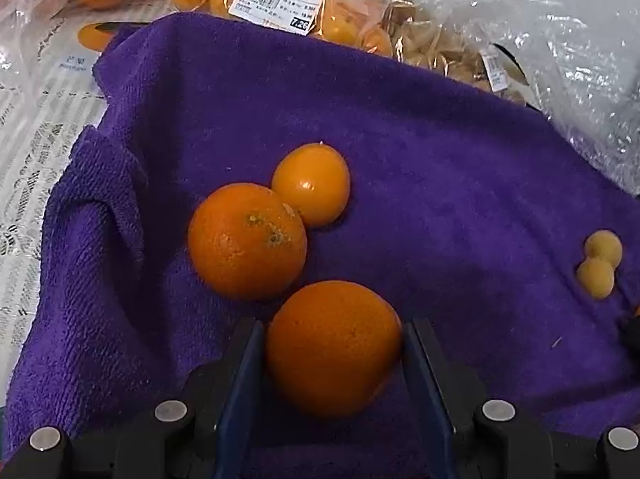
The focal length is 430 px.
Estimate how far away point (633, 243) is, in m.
0.255
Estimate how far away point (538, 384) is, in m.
0.174
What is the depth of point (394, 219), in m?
0.205
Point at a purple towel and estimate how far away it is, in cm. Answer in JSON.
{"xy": [473, 209], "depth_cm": 23.6}
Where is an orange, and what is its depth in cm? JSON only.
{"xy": [333, 341], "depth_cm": 11.0}
